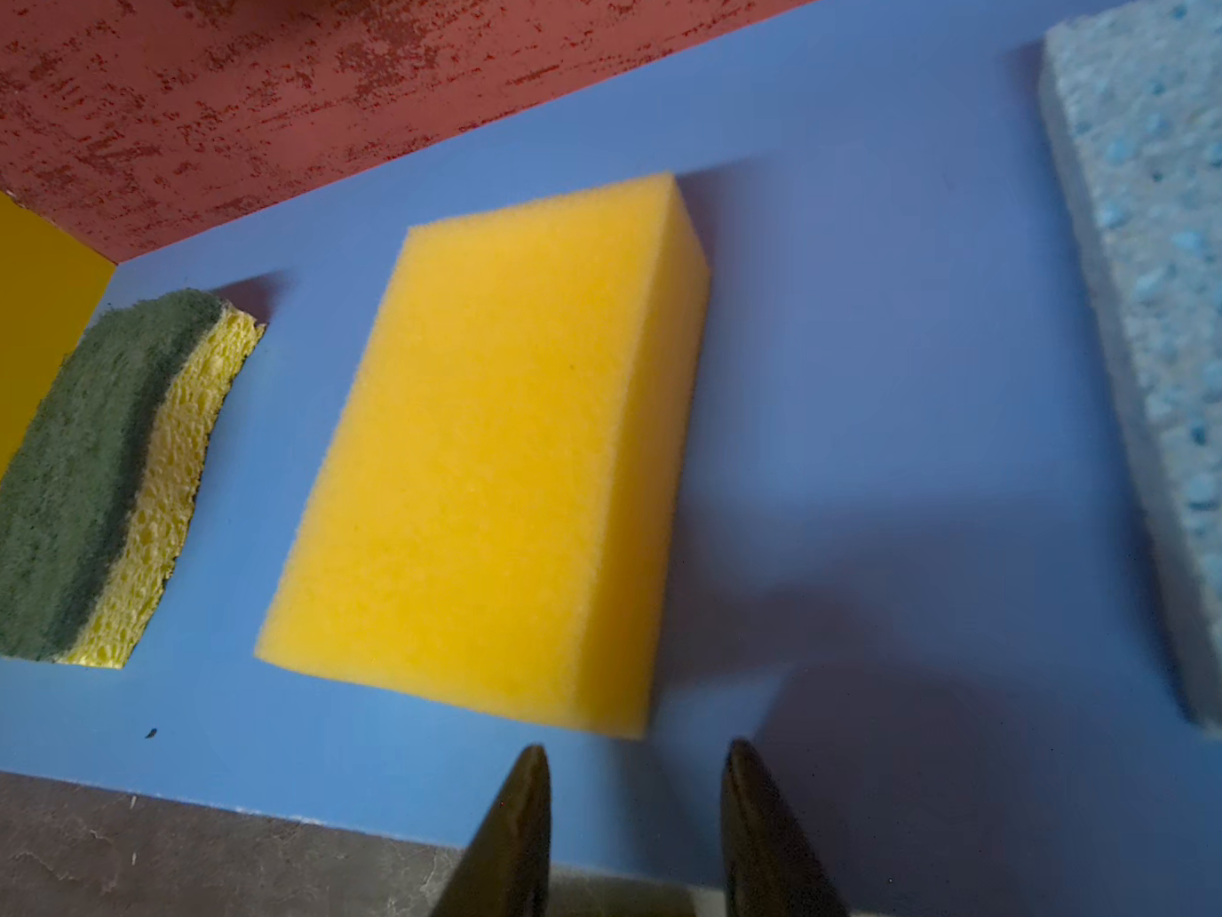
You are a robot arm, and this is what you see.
The green-topped sponge located at [53, 589], when compared with the yellow sponge located at [473, 578] in the photo, sits on the left.
Judged by distance to the camera, the green-topped sponge located at [53, 589] versus the yellow sponge located at [473, 578] is farther.
